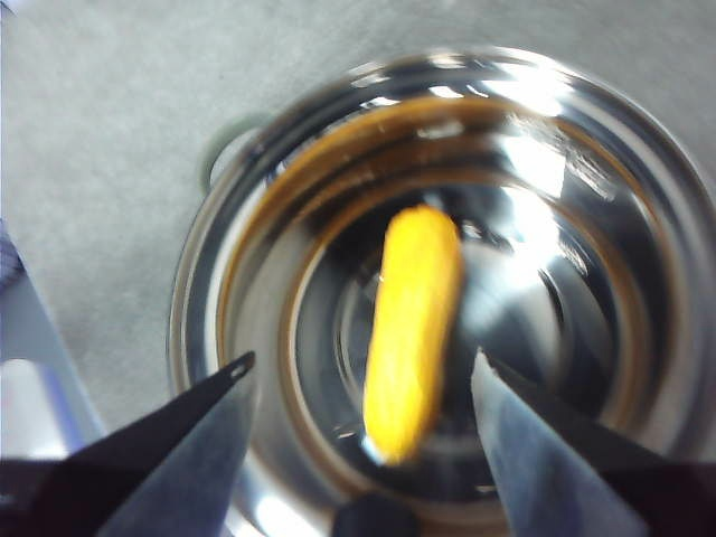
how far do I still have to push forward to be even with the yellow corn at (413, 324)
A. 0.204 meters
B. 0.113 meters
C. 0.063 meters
B
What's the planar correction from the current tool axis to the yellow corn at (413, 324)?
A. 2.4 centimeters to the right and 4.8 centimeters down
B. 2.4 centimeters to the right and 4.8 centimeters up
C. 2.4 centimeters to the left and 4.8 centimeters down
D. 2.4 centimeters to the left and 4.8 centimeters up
A
